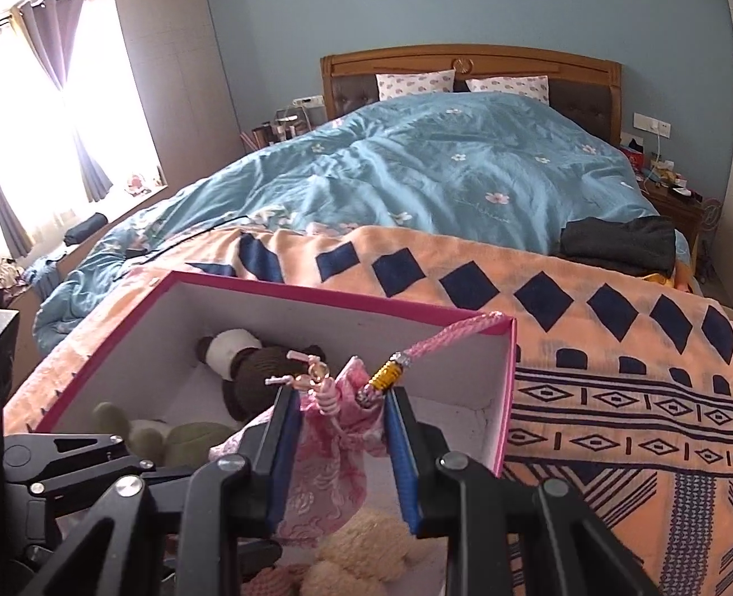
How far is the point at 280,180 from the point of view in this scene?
1089mm

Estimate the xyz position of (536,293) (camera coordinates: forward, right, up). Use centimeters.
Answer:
(33.1, 17.8, 0.6)

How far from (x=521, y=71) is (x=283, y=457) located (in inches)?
77.46

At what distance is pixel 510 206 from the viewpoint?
2.559 feet

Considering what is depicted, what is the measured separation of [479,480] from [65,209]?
263.0 centimetres

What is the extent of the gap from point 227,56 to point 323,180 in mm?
2148

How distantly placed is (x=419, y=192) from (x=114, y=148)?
86.65 inches

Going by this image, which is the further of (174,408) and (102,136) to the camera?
(102,136)

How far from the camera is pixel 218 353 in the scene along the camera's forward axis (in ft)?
0.87

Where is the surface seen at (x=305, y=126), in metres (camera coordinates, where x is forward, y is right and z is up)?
(2.155, -0.403, 1.189)

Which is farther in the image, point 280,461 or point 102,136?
point 102,136

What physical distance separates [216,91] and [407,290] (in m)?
2.68

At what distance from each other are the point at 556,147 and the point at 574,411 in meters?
1.24

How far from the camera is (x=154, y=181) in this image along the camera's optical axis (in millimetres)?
2022

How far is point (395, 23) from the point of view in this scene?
153.5cm

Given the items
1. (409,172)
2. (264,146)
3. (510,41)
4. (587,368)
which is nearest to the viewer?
(587,368)

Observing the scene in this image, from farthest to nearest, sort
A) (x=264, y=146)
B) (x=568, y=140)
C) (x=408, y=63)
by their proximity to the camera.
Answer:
1. (x=264, y=146)
2. (x=408, y=63)
3. (x=568, y=140)

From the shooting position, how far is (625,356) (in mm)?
254

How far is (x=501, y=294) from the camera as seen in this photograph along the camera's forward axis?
1.105 feet

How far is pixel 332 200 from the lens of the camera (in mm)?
800

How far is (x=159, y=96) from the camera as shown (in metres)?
1.75

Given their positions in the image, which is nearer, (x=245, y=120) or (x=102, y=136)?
(x=102, y=136)

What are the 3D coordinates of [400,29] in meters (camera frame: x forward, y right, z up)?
(1.556, 0.229, 1.561)
